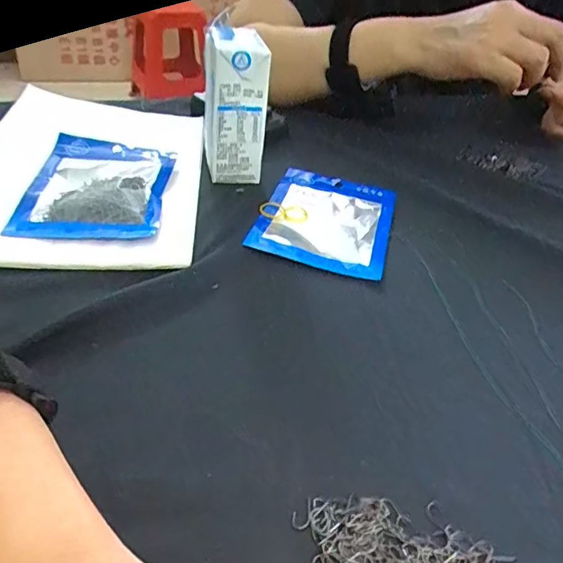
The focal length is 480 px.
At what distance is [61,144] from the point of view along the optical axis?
39.6cm

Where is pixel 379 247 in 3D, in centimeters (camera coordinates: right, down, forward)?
(7.2, -2.5, 35.4)

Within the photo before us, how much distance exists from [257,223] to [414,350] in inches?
5.68

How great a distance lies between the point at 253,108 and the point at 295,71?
0.545 feet

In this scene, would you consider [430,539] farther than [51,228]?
No

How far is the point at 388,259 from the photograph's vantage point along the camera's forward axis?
344mm

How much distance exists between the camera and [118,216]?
0.33m

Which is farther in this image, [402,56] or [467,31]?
[402,56]

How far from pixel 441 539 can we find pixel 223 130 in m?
0.30

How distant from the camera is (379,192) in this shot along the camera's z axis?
422mm

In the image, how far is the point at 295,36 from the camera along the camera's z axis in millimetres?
465

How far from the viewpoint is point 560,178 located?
473 millimetres

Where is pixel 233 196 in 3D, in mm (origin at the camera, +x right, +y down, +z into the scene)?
(-39, -69, 391)

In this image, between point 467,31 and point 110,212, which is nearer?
point 110,212

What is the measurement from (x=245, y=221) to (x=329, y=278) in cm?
7.9

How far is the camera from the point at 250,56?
336 mm

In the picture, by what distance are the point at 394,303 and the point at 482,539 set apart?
15.1 cm

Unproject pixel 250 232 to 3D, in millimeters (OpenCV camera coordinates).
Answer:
(-22, -35, 344)

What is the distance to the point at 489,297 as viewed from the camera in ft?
1.10

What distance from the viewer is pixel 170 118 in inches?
19.34

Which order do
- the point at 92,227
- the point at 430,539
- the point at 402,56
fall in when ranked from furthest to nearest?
1. the point at 402,56
2. the point at 92,227
3. the point at 430,539

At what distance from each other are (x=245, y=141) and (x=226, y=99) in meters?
0.04

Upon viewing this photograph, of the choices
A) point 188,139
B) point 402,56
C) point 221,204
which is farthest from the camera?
point 188,139
